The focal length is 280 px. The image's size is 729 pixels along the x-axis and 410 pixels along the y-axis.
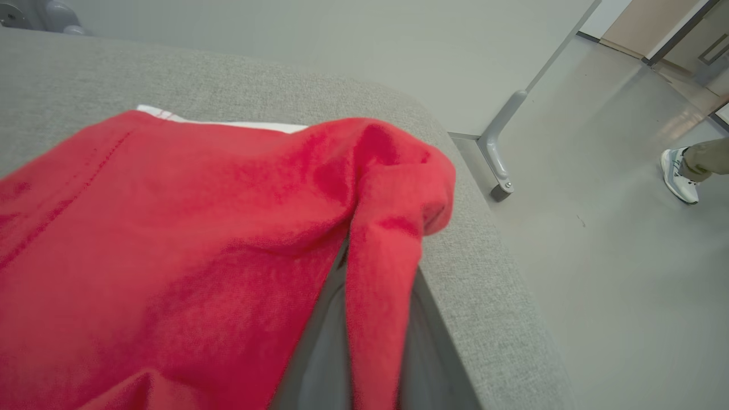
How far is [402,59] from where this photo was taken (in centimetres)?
59.4

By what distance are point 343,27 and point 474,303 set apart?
536mm

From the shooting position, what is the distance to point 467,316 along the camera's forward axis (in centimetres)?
16.2

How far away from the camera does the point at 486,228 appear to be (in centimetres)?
21.4

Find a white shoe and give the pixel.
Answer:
(677, 176)

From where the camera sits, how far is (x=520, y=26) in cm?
57.9

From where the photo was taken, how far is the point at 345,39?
0.54 m

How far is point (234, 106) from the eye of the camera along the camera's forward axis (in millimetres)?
203

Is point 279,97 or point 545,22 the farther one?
point 545,22

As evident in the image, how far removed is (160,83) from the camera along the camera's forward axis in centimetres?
19.4

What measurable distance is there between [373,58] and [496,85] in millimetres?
327

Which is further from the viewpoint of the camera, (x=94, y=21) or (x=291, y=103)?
(x=94, y=21)

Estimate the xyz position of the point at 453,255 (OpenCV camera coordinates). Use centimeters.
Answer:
(5.9, 3.4, 18.5)

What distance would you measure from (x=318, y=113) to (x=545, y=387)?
23.7 centimetres

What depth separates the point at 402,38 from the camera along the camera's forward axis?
21.98 inches

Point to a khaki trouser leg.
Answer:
(709, 156)

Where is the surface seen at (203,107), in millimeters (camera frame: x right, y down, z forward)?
(-110, -66, 191)

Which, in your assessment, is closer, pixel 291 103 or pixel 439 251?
pixel 439 251

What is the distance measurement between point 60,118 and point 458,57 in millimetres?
660
